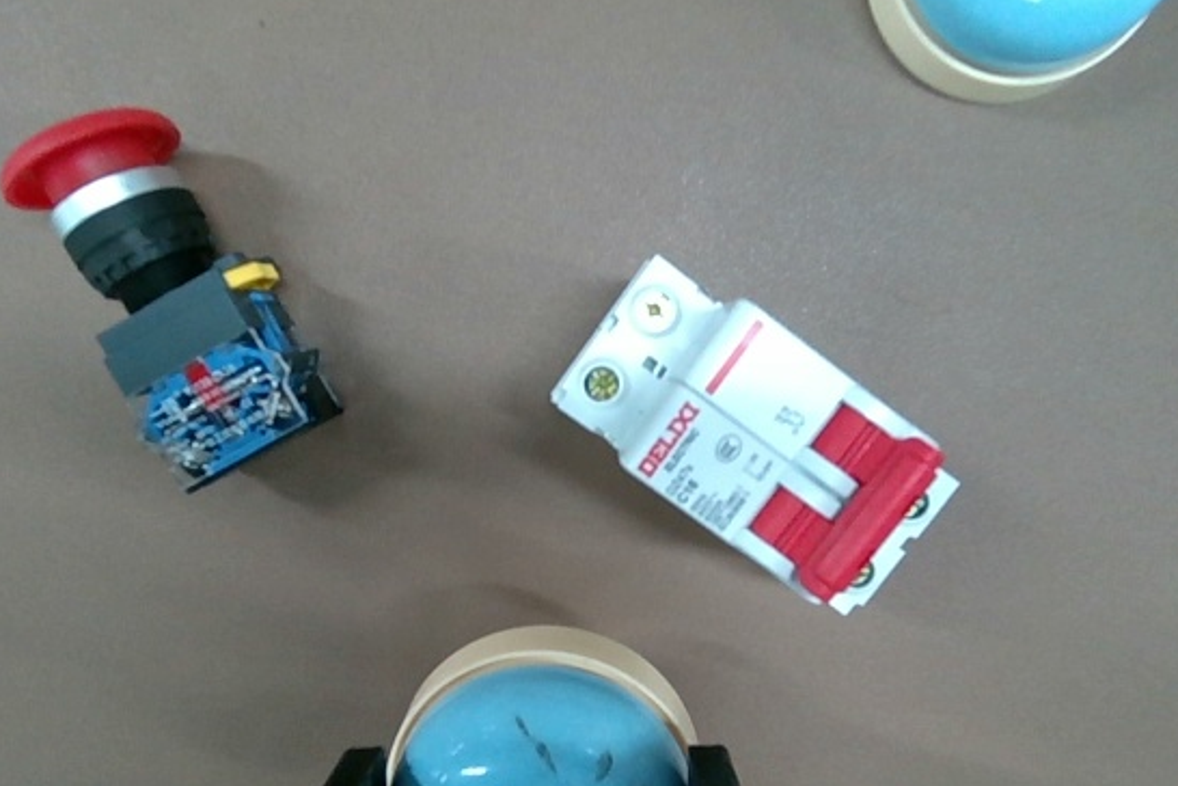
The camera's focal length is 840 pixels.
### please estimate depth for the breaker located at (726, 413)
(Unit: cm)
The breaker located at (726, 413) sits about 14.2 centimetres away.

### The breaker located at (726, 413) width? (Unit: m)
It's about 0.035 metres across.

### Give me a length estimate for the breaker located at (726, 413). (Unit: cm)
My estimate is 7.4 centimetres.

